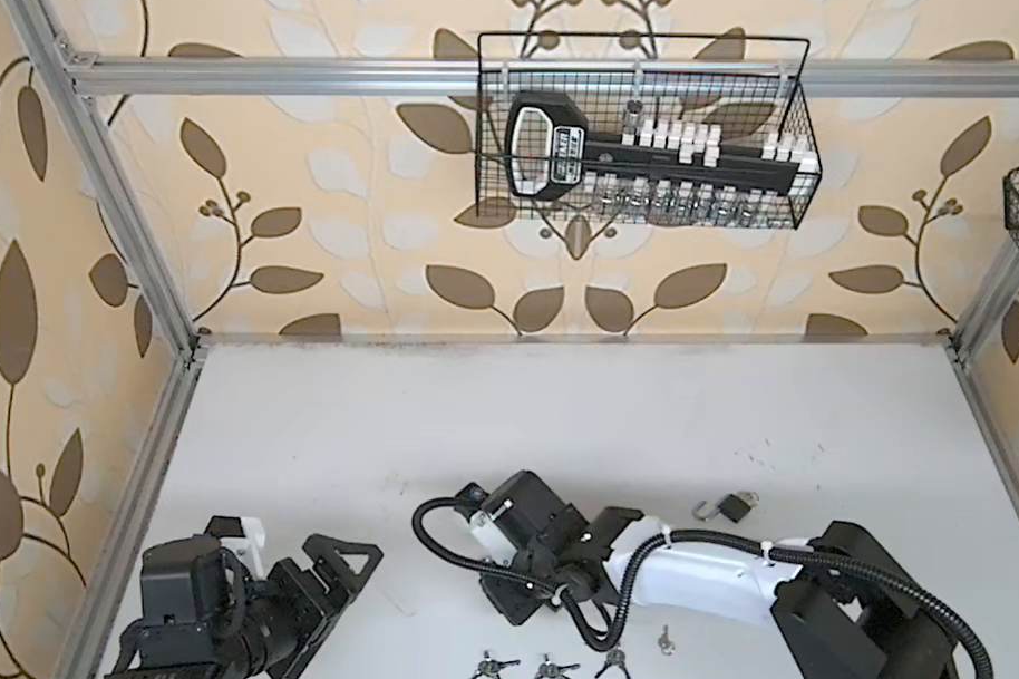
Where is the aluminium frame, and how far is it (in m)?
(87, 83), 0.937 m
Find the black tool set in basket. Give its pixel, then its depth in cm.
(553, 151), 85.8 cm
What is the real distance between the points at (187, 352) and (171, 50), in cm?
46.3
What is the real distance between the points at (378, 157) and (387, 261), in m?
0.160
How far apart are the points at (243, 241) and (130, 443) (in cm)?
32.9
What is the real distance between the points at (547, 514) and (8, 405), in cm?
59.1
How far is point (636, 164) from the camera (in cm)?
85.7
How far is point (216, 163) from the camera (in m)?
1.049
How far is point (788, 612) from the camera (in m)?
0.524
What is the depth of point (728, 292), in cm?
119.0
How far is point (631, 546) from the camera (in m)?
0.674
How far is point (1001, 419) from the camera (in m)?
1.193
